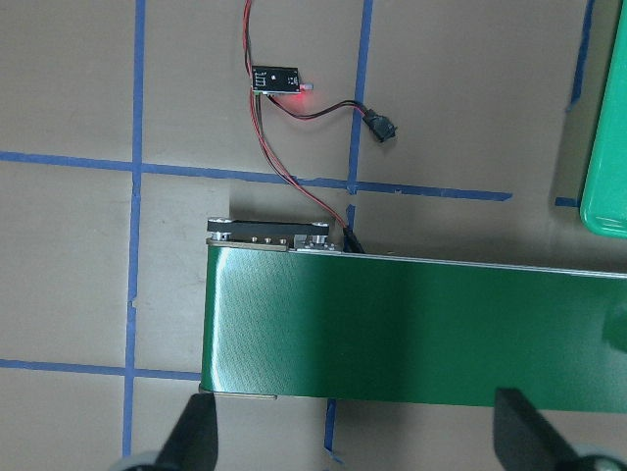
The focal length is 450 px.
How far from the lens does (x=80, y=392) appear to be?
535mm

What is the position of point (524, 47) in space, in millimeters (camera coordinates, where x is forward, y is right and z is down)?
(501, 230, -209)

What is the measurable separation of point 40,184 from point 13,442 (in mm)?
311

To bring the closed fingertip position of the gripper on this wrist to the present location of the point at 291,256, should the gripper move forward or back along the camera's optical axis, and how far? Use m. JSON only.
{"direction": "forward", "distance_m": 0.285}

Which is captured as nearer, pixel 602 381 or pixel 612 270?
pixel 602 381

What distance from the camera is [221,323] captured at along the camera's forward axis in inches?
17.73

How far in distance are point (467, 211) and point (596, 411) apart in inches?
9.77

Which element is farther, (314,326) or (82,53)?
(82,53)

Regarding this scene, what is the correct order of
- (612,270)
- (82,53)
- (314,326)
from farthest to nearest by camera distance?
1. (612,270)
2. (82,53)
3. (314,326)

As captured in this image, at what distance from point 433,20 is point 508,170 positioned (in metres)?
0.19

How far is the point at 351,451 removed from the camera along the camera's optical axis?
558 mm

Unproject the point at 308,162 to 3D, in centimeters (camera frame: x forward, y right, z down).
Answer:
(50.8, -0.9, -8.4)

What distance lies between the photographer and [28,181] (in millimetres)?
499

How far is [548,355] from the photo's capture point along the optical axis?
467 millimetres

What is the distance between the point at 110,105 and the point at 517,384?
523 mm

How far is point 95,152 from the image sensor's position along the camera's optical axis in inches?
19.60

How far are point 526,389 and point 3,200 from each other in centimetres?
59.8

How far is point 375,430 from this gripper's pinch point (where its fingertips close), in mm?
438

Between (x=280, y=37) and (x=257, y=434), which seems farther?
(x=257, y=434)

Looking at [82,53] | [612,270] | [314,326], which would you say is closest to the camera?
[314,326]

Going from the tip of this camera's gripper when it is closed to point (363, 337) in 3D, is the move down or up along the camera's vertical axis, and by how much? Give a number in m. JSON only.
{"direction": "down", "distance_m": 0.043}

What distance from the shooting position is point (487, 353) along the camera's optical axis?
18.27 inches

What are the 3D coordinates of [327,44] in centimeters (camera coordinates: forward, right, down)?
(49.1, 1.2, -20.8)

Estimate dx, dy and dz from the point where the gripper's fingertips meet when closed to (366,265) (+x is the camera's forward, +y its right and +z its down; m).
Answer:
(0.289, 0.038, -0.030)

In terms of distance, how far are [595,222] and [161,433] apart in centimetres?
56.1

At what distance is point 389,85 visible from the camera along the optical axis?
500 mm

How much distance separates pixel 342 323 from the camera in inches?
17.92
